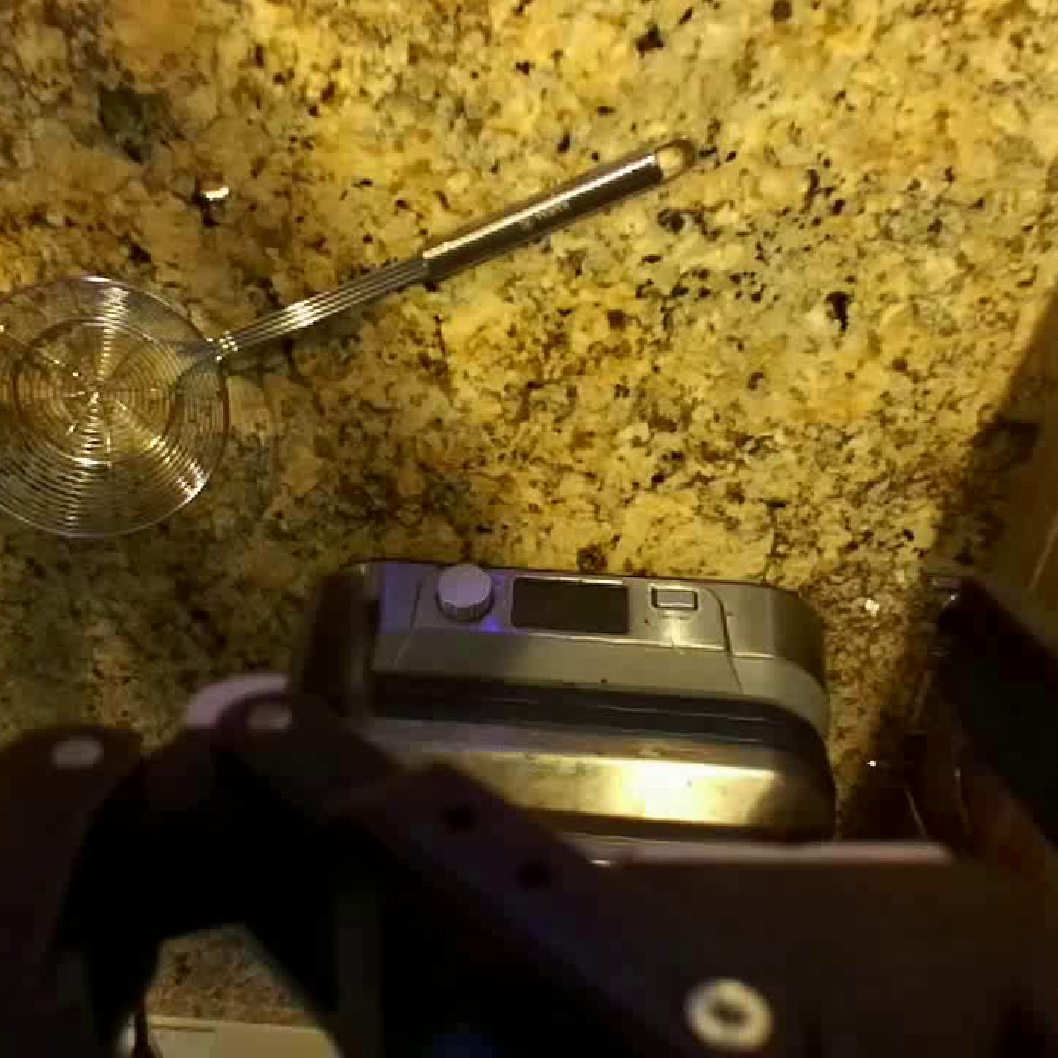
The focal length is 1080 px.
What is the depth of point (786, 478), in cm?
59.7
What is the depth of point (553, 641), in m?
0.587
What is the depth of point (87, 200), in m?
0.540
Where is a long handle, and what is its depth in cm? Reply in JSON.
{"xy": [642, 171], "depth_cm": 49.8}
